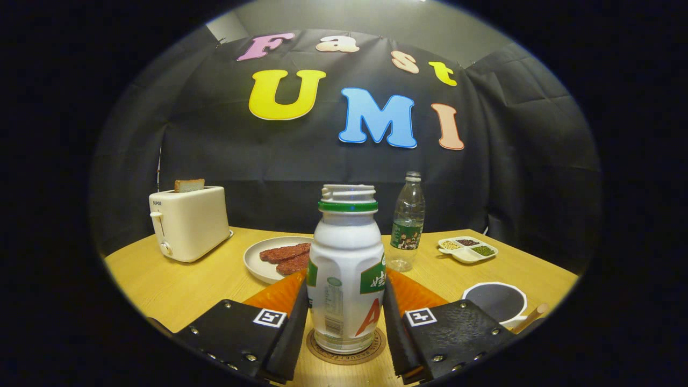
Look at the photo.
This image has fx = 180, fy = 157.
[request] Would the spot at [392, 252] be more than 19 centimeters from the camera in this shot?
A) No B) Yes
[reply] B
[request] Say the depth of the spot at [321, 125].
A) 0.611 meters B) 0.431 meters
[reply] A
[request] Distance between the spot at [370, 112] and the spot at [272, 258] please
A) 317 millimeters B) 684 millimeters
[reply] B
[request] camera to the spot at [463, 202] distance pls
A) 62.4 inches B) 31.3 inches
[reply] B
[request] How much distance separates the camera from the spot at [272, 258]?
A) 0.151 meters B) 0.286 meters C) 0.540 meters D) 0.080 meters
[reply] B
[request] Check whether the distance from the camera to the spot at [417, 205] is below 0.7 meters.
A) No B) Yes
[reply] B
